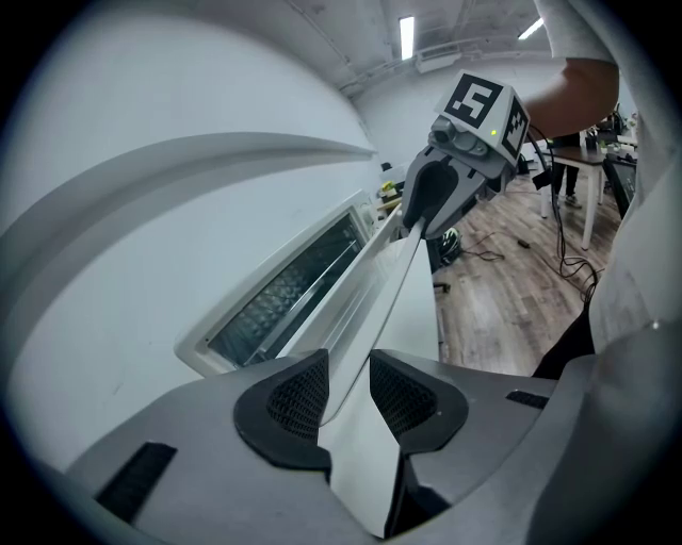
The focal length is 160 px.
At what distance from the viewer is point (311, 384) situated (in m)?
0.07

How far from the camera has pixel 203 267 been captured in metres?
0.44

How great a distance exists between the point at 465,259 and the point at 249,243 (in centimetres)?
181.2

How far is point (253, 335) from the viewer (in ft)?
1.25

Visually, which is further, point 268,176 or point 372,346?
point 268,176

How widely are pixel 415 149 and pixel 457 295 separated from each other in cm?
404.4

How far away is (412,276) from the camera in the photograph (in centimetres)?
45.7

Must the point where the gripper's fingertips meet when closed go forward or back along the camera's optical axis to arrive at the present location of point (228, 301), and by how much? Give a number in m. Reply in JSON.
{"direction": "forward", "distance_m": 0.039}

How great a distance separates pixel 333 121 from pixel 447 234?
174.0 centimetres

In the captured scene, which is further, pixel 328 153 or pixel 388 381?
pixel 328 153

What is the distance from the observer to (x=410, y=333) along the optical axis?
314mm

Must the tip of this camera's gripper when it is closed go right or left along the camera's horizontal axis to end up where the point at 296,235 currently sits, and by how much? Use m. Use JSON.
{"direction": "left", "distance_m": 0.076}

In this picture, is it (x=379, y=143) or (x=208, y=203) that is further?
(x=379, y=143)

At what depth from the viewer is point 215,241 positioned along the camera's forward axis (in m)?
0.49

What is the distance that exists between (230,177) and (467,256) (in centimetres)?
200.0

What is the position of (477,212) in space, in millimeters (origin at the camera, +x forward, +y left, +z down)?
(2003, -2048, -917)

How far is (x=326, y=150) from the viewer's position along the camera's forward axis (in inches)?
55.65

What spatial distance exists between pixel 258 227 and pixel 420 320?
28.13 inches

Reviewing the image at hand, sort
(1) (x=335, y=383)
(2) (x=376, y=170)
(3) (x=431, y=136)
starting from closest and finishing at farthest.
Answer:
(1) (x=335, y=383) → (3) (x=431, y=136) → (2) (x=376, y=170)

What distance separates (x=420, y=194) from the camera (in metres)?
0.19

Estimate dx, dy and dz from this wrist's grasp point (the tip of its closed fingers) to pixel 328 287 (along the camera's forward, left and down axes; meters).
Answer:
(0.367, 0.057, -0.004)

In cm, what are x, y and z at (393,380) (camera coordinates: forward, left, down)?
(7.0, -2.4, 5.5)

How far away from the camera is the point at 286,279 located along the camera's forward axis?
1.541 ft

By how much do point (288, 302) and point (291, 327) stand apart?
89 millimetres

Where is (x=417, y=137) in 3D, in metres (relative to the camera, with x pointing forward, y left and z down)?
(3.114, -1.771, -3.309)

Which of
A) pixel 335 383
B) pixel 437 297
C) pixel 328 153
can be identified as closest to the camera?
pixel 335 383

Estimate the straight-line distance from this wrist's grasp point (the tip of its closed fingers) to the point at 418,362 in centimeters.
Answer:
4.9
